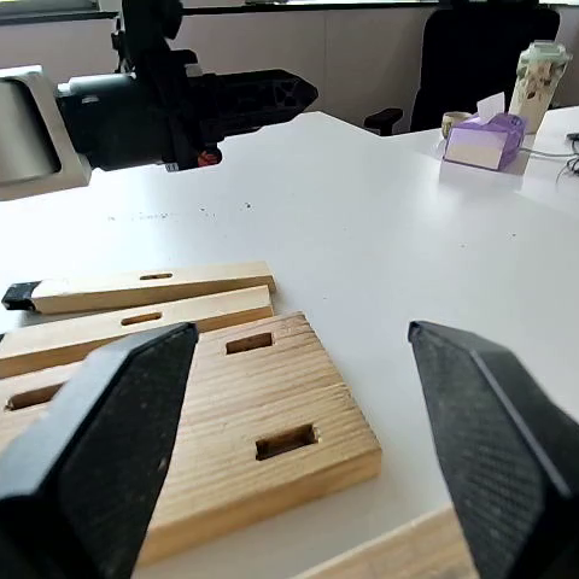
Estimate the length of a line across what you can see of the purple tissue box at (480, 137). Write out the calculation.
Physical size ≈ 11.9 cm
Edge pixels: (450, 131), (521, 146)
Size in pixels = √((521 − 450)² + (146 − 131)²) = 73 px
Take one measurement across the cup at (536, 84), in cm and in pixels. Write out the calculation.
Physical size ≈ 7.7 cm
Edge pixels: (518, 76), (554, 93)
Size in pixels = √((554 − 518)² + (93 − 76)²) = 40 px
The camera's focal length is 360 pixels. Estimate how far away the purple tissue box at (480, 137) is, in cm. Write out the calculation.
Depth = focal length × physical size ÷ size in pixels = 360 × 11.9 ÷ 73 = 58.7 cm
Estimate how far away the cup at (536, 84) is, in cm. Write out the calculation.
Depth = focal length × physical size ÷ size in pixels = 360 × 7.7 ÷ 40 = 69.3 cm
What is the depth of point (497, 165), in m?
0.600
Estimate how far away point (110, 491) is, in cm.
6.4
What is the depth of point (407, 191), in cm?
54.1
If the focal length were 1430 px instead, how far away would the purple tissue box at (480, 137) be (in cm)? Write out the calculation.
Depth = focal length × physical size ÷ size in pixels = 1430 × 11.9 ÷ 73 = 233.1 cm
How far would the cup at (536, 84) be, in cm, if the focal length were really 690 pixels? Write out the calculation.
Depth = focal length × physical size ÷ size in pixels = 690 × 7.7 ÷ 40 = 132.8 cm
